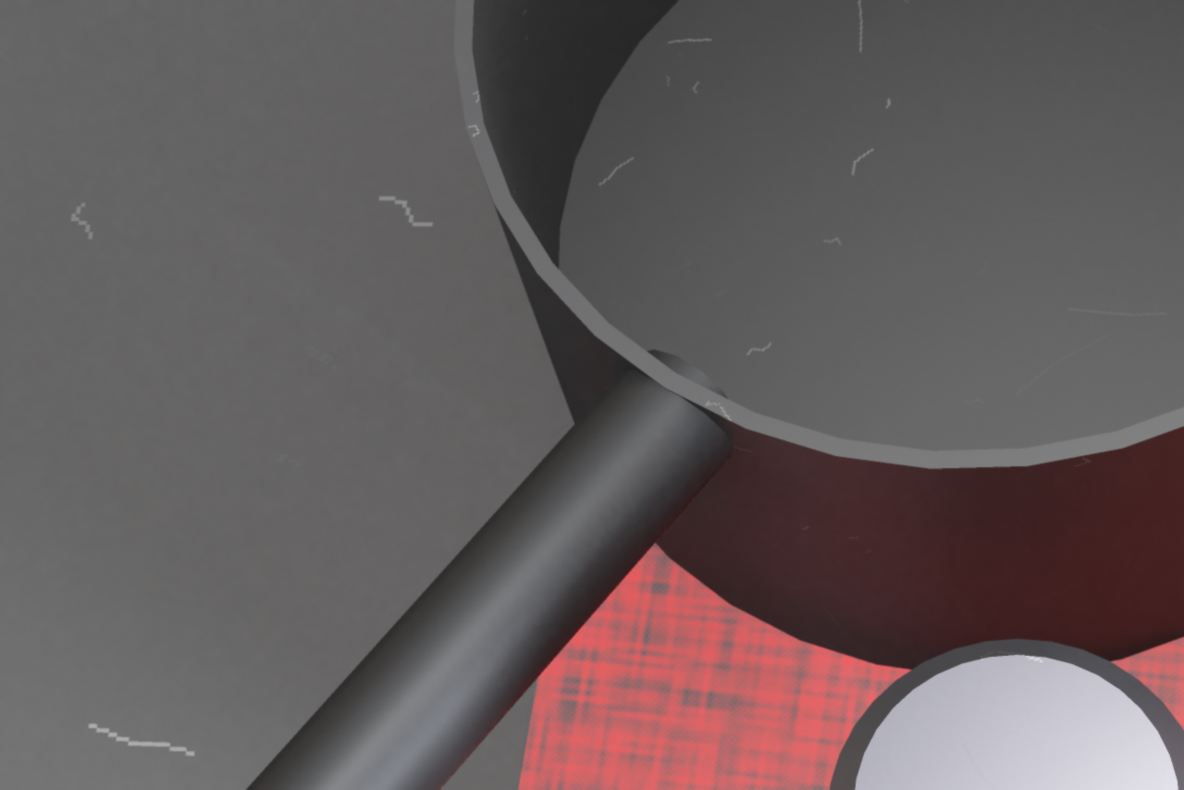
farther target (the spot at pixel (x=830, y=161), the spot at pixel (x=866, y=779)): the spot at pixel (x=830, y=161)
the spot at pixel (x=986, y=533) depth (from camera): 66.8 cm
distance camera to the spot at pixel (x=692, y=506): 70.3 cm
